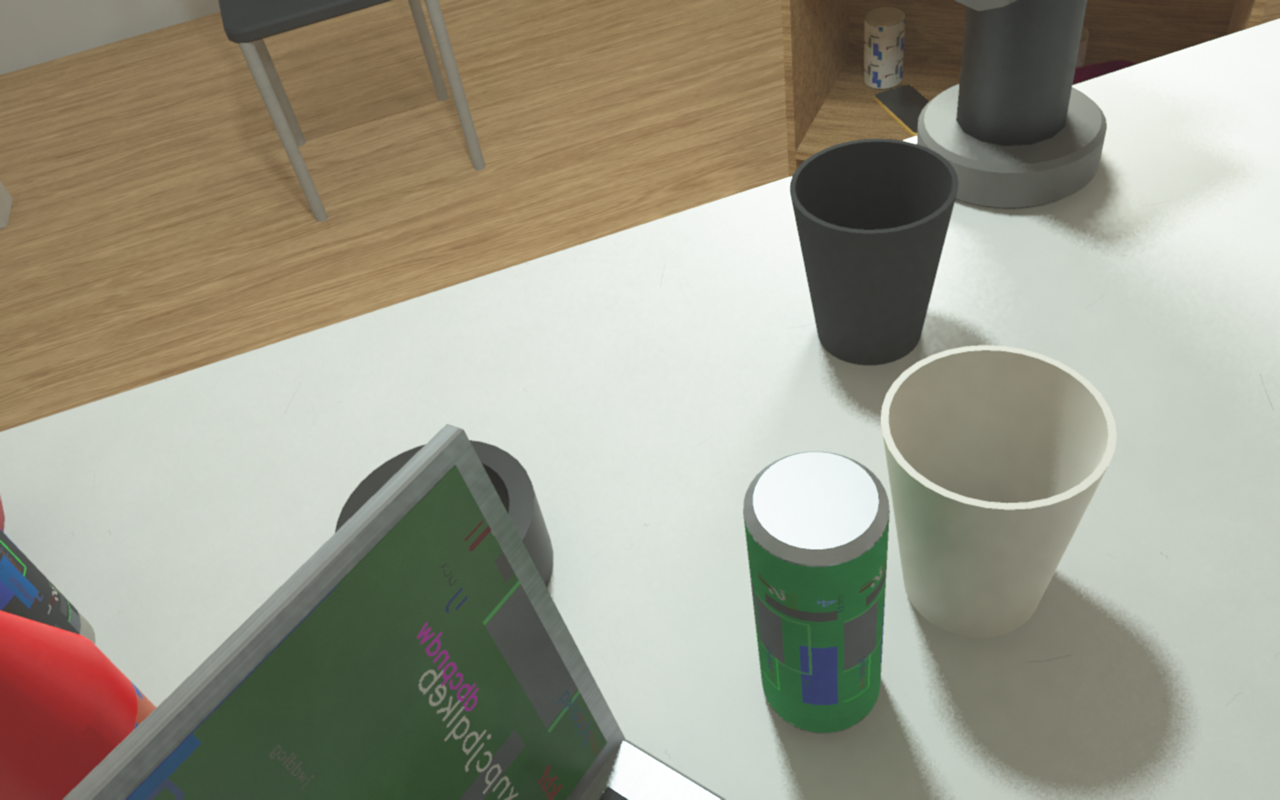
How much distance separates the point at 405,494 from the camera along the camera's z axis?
32.2 cm

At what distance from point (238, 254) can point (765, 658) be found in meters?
2.130

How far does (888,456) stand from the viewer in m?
0.420

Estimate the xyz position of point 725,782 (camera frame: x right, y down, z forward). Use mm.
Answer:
(37, 165, 441)

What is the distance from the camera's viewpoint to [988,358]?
1.464ft

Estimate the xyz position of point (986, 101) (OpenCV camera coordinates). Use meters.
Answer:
(0.226, -0.195, 0.668)

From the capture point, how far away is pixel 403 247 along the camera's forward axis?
7.270 ft

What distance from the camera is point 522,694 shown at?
1.272 feet

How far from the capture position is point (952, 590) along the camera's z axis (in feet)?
1.460

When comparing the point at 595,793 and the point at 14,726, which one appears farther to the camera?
the point at 595,793

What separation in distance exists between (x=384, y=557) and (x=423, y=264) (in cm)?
190.9

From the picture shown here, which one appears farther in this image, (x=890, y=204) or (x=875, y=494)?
(x=890, y=204)

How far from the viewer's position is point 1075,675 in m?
0.453

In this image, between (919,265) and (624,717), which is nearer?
(624,717)

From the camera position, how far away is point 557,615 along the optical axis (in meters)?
0.395

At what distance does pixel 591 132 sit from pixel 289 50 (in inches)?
44.95

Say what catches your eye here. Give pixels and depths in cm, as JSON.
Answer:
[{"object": "cup", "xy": [990, 454], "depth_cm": 47.9}]

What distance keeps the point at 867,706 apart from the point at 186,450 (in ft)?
1.438
